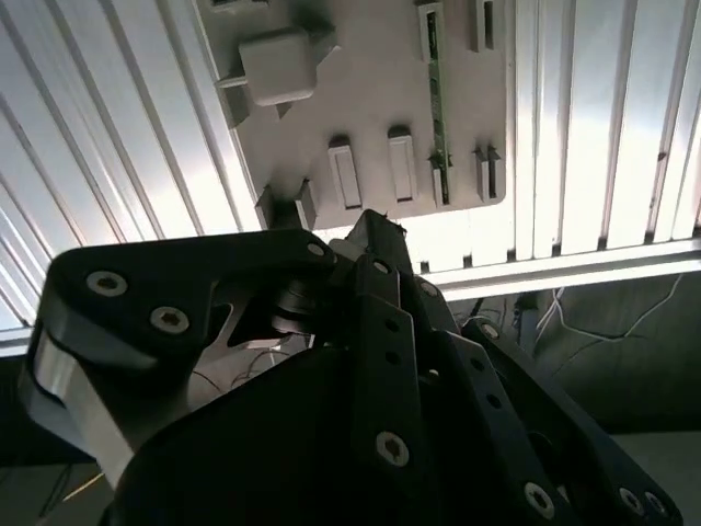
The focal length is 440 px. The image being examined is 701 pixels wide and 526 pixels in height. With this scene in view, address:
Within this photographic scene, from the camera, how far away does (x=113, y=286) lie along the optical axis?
7.5cm

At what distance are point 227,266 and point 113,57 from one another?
31.6 cm

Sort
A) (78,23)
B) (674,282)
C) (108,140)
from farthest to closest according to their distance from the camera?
(674,282) > (108,140) > (78,23)

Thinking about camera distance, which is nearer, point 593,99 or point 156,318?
point 156,318

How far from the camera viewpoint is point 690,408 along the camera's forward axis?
1.676 m

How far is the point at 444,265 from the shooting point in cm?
40.8

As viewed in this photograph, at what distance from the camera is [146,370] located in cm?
7.0

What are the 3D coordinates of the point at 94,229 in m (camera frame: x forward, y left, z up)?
(0.406, 0.240, 0.028)

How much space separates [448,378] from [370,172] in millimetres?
278

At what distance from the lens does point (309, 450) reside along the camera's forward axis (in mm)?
67

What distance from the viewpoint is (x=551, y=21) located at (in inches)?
11.70

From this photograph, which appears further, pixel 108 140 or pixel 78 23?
pixel 108 140

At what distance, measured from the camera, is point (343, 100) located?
326 millimetres

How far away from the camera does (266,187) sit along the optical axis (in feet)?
1.191

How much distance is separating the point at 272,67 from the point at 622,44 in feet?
0.860

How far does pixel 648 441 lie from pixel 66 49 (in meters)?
2.190

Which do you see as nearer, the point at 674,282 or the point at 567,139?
the point at 567,139

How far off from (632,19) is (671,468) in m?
1.938

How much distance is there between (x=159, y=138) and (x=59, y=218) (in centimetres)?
13.6

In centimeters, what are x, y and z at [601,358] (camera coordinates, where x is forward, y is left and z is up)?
(155.3, -91.3, -35.9)

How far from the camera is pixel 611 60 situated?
0.308 meters

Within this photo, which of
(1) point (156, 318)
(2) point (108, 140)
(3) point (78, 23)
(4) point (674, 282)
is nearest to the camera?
(1) point (156, 318)

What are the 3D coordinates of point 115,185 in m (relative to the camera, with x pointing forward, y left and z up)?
(0.381, 0.206, 0.065)
